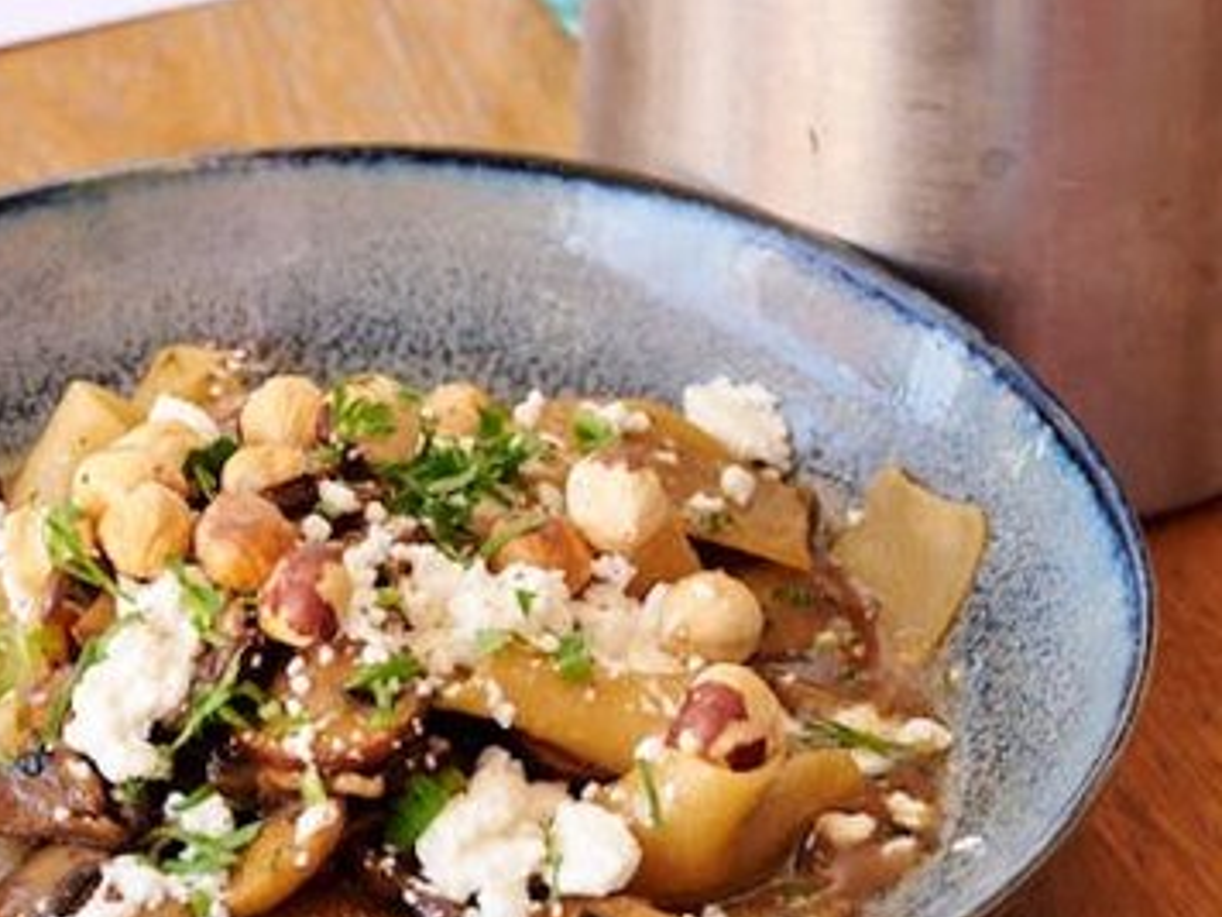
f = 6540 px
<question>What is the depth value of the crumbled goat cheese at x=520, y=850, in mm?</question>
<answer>1056</answer>
